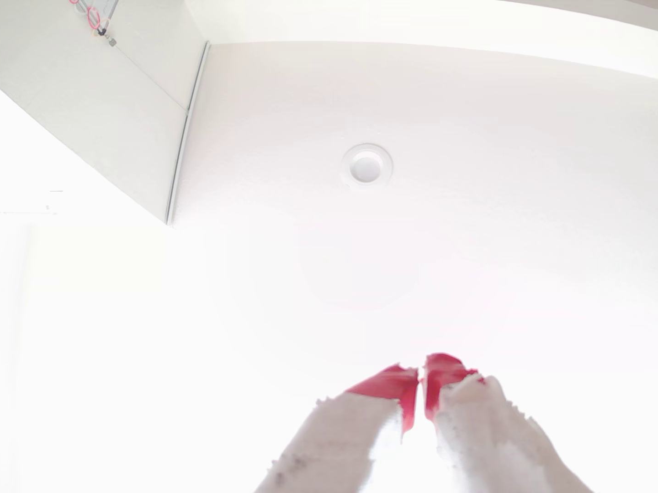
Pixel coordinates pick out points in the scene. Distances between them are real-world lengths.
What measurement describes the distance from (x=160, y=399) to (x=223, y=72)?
0.417 meters

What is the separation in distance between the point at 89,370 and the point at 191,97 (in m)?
0.368

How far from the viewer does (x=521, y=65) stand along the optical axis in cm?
63.3

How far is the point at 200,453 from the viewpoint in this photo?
58.3 cm

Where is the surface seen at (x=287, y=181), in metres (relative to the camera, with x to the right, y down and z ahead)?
(-0.048, -0.074, 0.640)

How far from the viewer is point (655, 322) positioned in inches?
20.92

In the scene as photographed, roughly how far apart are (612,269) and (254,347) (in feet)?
1.323

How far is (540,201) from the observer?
1.924 ft

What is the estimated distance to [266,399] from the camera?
0.586 m

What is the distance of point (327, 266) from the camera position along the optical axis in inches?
23.97

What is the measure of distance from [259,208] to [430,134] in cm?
21.2

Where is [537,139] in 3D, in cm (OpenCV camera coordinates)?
(23.8, -12.5, 60.5)

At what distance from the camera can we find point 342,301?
597 mm

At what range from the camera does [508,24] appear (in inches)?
23.29

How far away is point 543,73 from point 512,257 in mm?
242

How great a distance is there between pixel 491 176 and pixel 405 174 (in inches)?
3.76

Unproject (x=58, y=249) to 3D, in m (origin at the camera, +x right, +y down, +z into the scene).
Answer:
(-0.374, 0.001, 0.683)

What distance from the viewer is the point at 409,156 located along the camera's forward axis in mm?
624
